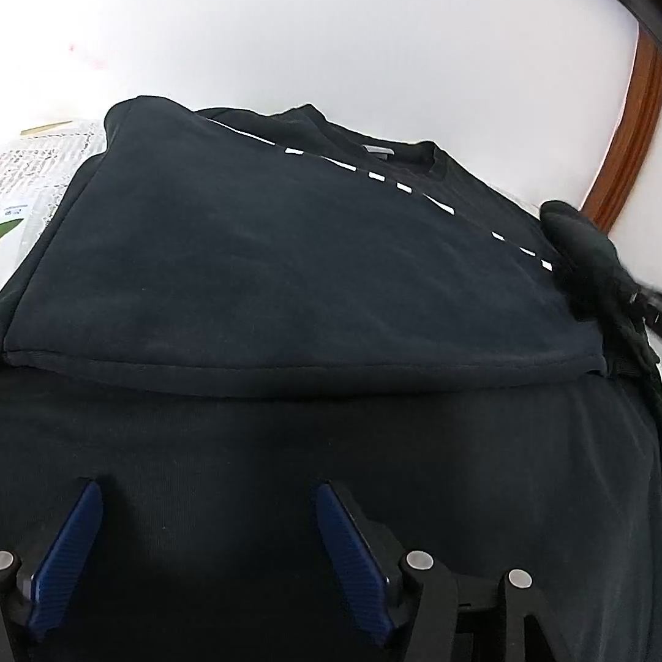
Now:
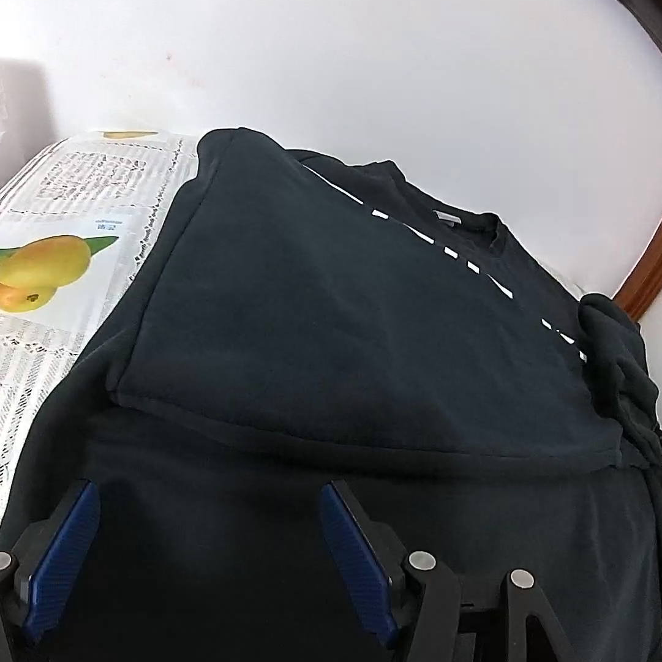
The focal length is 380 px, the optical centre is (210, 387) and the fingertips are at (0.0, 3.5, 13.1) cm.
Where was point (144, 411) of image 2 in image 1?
[37, 367]
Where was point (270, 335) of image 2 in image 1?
[158, 273]
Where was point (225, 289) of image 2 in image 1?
[110, 240]
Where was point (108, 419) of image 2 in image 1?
[3, 379]
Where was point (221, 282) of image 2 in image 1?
[106, 233]
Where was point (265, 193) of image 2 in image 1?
[162, 149]
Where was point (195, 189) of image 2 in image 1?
[96, 160]
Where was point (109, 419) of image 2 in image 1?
[5, 379]
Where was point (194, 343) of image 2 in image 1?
[75, 292]
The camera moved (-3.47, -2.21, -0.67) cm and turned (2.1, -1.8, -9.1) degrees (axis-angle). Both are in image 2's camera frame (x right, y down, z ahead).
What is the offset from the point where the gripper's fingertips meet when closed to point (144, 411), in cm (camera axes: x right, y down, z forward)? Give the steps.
In image 1: (37, 367)
Lens distortion: too large to triangulate
Depth ≈ 13.8 cm
Right of the camera = (x - centre x) × depth / focal length = (144 - 210) × 13.8 / 380 = -2.4 cm
Down from the camera = (y - centre y) × depth / focal length = (411 - 387) × 13.8 / 380 = 0.9 cm
Offset = (right, down, depth) - fingertips = (-2.4, 0.9, 13.8) - (0.0, 3.5, 13.1) = (-2.4, -2.6, 0.7) cm
If I closed now, would that point be between the fingertips? no
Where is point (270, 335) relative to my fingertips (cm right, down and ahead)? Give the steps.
In image 1: (158, 273)
Lens distortion: small
With the camera's turn undone = (158, 273) rotated by (-2.1, 1.8, 9.1) degrees = (188, 283)
Parallax in x = 188 - 270 = -82 px
Pixels from centre = 188 - 210 = -22 px
Depth = (focal length × move right - pixels from centre × move ahead) / parallax = (380 × (-3.47) - (-22) × (-0.67)) / (-82) = (-1318.6 - 14.74) / (-82) = -1333.34 / (-82) = 16.3 cm
Right of the camera = (x - centre x) × depth / focal length = (270 - 210) × 16.3 / 380 = 2.6 cm
Down from the camera = (y - centre y) × depth / focal length = (335 - 387) × 16.3 / 380 = -2.2 cm
Offset = (right, down, depth) - fingertips = (2.6, -2.2, 16.3) - (0.0, 3.5, 13.1) = (2.6, -5.7, 3.2) cm
If I closed now, would that point be between the fingertips? no
